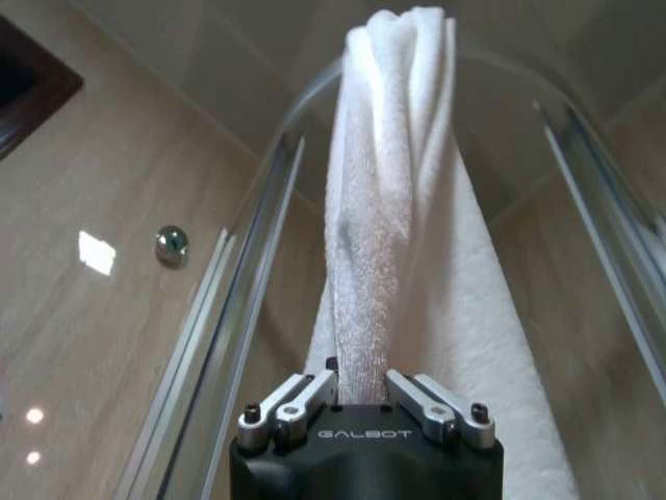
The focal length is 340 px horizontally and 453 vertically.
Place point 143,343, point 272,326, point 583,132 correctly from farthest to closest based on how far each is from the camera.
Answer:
point 272,326 > point 143,343 > point 583,132

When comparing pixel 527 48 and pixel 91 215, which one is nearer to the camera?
pixel 91 215

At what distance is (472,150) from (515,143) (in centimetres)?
14.0

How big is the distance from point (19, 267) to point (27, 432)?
0.281 m

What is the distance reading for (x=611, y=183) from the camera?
1.968 ft

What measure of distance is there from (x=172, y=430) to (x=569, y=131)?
0.993 metres

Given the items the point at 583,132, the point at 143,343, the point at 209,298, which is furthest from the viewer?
the point at 209,298

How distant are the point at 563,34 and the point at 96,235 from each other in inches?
53.77

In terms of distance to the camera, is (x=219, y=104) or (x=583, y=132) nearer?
(x=583, y=132)

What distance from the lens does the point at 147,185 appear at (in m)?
1.020

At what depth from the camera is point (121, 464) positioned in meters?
0.721

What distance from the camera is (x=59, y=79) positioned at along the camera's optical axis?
3.205 feet

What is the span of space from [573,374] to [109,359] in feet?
3.796

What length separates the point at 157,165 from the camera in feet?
3.500

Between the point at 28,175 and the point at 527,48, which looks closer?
the point at 28,175

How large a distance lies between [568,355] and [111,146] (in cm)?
137.4

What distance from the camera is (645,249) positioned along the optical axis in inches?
19.73

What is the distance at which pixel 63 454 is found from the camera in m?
0.677

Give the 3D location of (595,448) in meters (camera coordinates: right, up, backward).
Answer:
(0.600, -0.334, -0.772)

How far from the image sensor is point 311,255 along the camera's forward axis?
1339 millimetres

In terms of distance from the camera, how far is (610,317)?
860mm

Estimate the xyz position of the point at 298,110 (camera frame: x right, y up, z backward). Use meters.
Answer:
(-0.088, 0.256, -0.803)

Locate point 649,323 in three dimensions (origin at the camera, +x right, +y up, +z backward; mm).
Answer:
(407, -66, -434)
